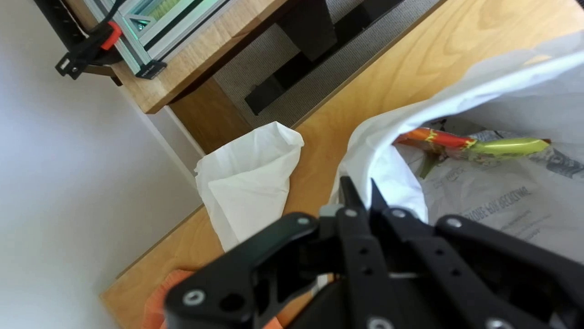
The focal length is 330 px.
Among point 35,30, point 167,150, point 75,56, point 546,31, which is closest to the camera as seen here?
point 546,31

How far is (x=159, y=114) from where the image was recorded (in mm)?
1217

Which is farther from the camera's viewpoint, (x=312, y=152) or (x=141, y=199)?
(x=141, y=199)

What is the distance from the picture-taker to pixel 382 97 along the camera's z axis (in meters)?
0.442

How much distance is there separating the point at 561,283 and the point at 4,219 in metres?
0.745

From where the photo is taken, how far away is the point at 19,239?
1.882ft

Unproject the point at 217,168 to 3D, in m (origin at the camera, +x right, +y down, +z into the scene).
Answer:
(-0.113, 0.004, 0.488)

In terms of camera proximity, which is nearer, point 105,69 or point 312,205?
point 312,205

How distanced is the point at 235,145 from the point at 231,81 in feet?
2.718

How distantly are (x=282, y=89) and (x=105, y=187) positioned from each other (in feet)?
2.030

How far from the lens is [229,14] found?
49.2 cm

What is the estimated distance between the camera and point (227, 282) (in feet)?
0.296

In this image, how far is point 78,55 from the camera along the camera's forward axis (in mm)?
484

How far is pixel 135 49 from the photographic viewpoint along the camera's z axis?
19.38 inches

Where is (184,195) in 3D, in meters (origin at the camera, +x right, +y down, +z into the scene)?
(-0.352, 0.096, 1.072)

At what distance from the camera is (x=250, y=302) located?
3.40 inches

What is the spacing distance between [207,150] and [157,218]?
0.474m

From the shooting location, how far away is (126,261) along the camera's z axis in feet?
2.430

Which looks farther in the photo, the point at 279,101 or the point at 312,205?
the point at 279,101

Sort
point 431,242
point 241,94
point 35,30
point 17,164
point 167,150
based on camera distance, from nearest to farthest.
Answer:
point 431,242, point 17,164, point 35,30, point 167,150, point 241,94

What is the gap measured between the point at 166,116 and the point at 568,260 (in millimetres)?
1302

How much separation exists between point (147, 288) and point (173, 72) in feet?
1.169

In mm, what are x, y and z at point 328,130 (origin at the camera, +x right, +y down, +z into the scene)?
(47, -48, 462)
